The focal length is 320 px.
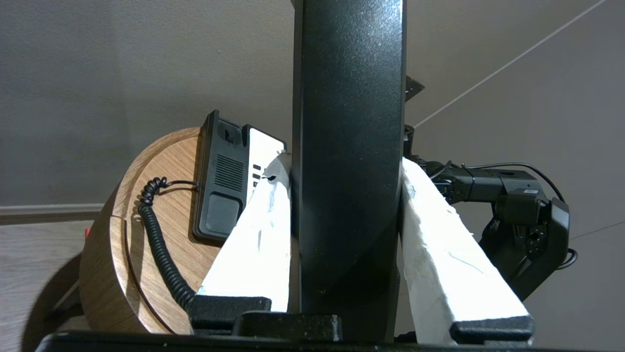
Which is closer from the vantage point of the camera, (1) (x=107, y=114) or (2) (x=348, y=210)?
(2) (x=348, y=210)

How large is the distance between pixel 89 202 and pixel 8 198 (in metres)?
0.152

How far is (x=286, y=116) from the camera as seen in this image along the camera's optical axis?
76.6cm

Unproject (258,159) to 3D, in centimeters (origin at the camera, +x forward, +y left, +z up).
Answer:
(54.8, 9.7, 2.9)

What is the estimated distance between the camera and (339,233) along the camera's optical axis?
0.119 m

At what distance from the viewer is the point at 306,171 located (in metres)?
0.116

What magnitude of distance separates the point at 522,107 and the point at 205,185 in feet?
2.882

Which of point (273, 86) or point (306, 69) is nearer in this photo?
point (306, 69)

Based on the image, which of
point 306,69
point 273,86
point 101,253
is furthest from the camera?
point 273,86

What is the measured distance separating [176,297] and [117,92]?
351 mm

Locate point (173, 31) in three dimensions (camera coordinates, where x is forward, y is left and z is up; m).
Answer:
(0.453, 0.202, 0.207)

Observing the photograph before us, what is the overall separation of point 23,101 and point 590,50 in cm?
118.4

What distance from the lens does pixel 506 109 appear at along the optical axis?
3.017 ft

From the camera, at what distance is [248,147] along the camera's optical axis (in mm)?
536

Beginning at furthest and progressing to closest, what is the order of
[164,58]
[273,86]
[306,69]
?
[273,86] > [164,58] > [306,69]

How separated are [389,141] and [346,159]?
1.7cm

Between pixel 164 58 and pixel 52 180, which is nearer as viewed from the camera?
pixel 164 58

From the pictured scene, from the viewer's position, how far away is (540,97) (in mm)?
863

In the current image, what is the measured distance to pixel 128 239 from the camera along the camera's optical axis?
38.2cm

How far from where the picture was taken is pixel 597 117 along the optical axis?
780 millimetres

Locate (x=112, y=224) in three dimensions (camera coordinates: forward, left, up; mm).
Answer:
(378, 244, -58)

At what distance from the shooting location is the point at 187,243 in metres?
0.440

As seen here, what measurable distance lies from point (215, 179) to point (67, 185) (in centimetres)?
45.1
